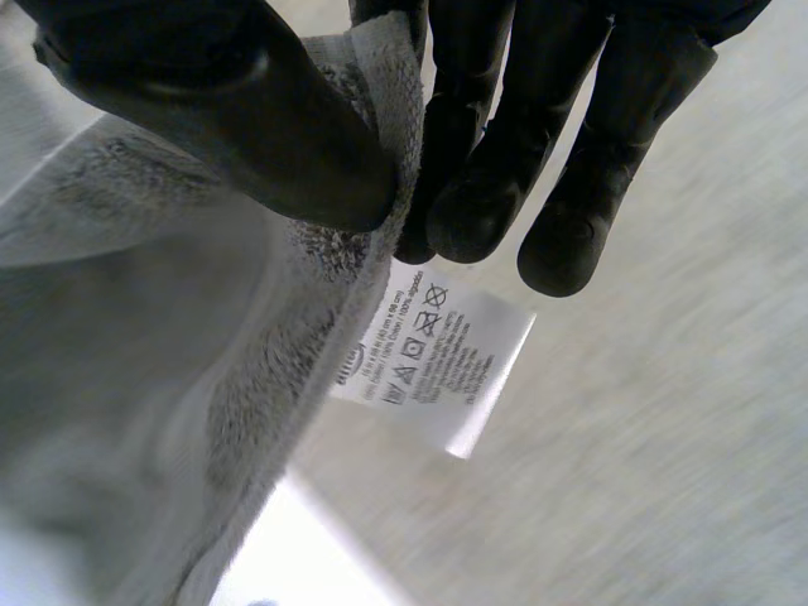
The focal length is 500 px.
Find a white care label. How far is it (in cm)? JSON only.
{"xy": [436, 360], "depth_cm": 61.8}
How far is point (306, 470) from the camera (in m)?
0.652
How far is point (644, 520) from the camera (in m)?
0.562
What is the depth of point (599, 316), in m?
0.578
